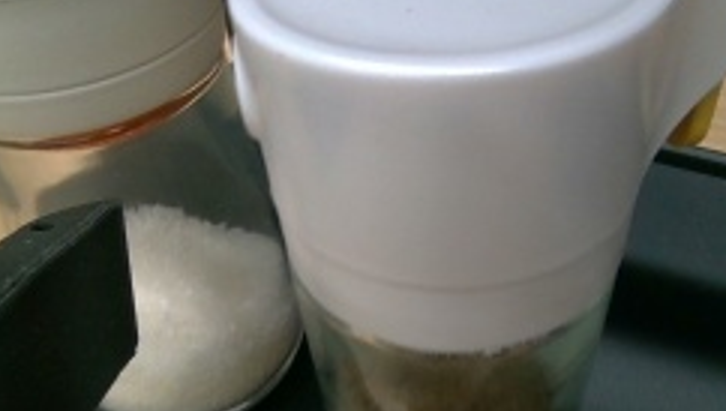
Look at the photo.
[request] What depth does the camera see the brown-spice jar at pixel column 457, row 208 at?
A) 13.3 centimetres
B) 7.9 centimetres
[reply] B) 7.9 centimetres
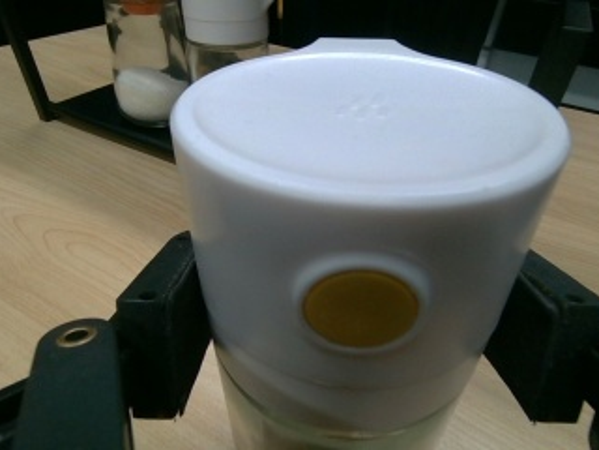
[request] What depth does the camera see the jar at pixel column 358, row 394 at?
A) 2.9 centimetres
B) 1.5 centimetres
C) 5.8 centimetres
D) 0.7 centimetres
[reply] C) 5.8 centimetres
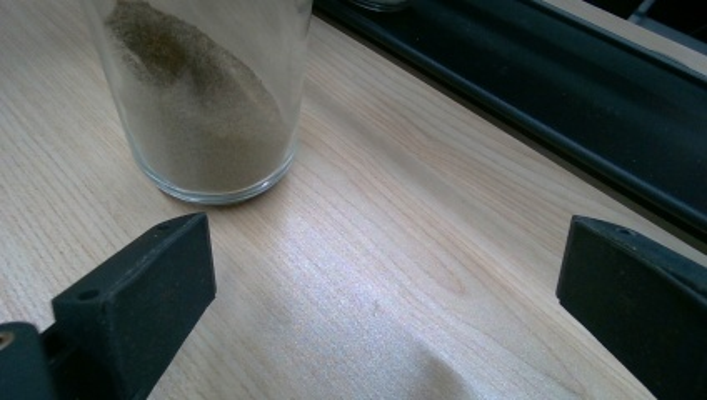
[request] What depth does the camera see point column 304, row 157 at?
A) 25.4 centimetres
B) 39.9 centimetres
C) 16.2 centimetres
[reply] C) 16.2 centimetres
